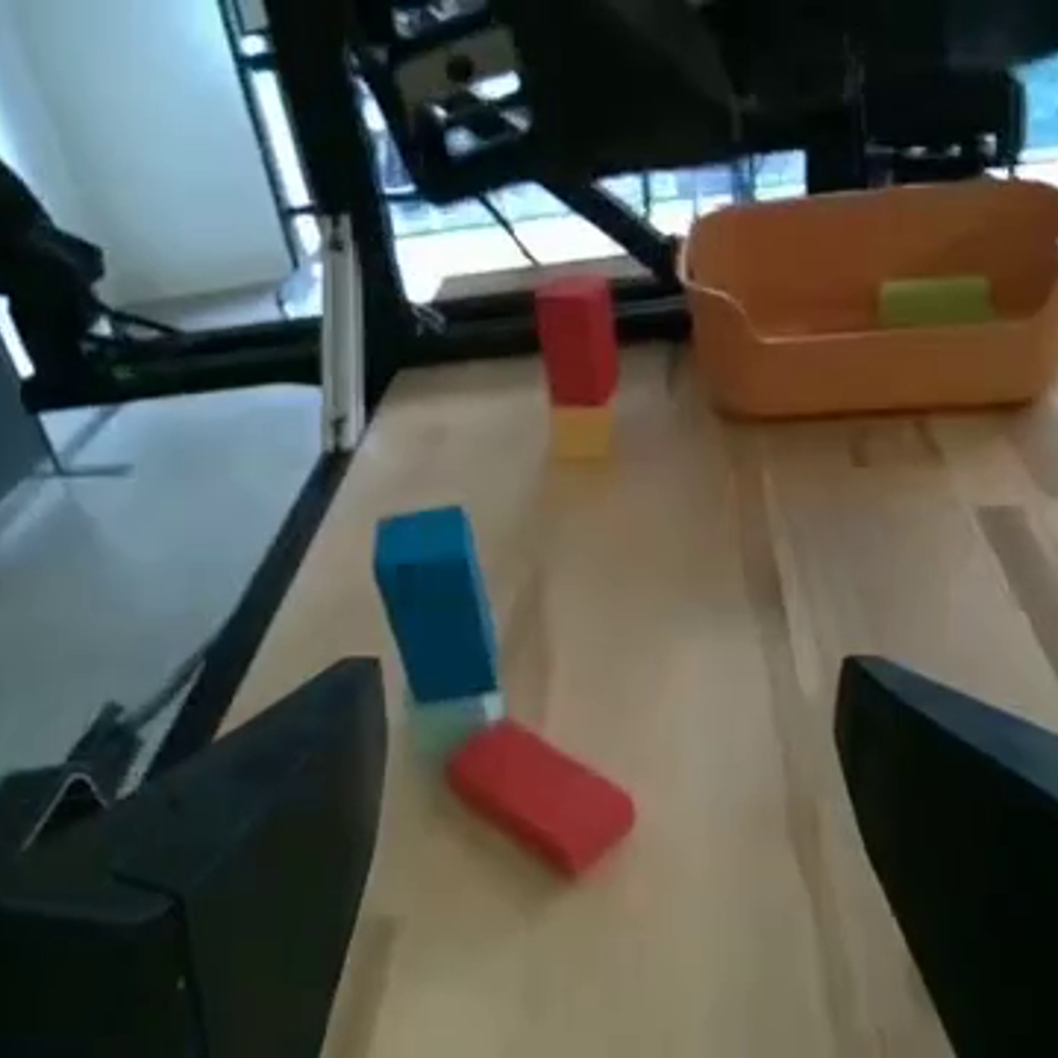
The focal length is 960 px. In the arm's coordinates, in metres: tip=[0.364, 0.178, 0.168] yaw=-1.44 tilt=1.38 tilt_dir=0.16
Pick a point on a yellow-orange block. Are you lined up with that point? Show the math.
Yellow-orange block: at (583, 424)
Spot straight below the gripper: below the image
Offset right in the image ≈ -0.009 m
Offset up in the image ≈ 0.375 m
Image right, in the arm's axes = (cos(yaw), sin(yaw)) = (cos(-1.44), sin(-1.44)) = (0.130, -0.991)
Image up, in the arm's axes = (-sin(yaw), cos(yaw)) = (0.991, 0.130)
Move = offset right × image right + offset up × image up = -0.009 × (0.130, -0.991) + 0.375 × (0.991, 0.130) = (0.370, 0.058) m
New position = tip + move = (0.364, 0.178) + (0.370, 0.058) = (0.734, 0.236) m
Length of the move = √(0.370² + 0.058²) = 0.375 m
Lined up (within 0.02 m)? 0.375 ≥ 0.02, so no
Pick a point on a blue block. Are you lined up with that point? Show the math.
Blue block: at (433, 589)
Spot straight below the gripper: below the image
Offset right in the image ≈ -0.059 m
Offset up in the image ≈ 0.165 m
Image right, in the arm's axes = (cos(yaw), sin(yaw)) = (cos(-1.44), sin(-1.44)) = (0.130, -0.991)
Image up, in the arm's axes = (-sin(yaw), cos(yaw)) = (0.991, 0.130)
Move = offset right × image right + offset up × image up = -0.059 × (0.130, -0.991) + 0.165 × (0.991, 0.130) = (0.156, 0.080) m
New position = tip + move = (0.364, 0.178) + (0.156, 0.080) = (0.520, 0.258) m
Length of the move = √(0.156² + 0.080²) = 0.175 m
Lined up (within 0.02 m)? 0.175 ≥ 0.02, so no
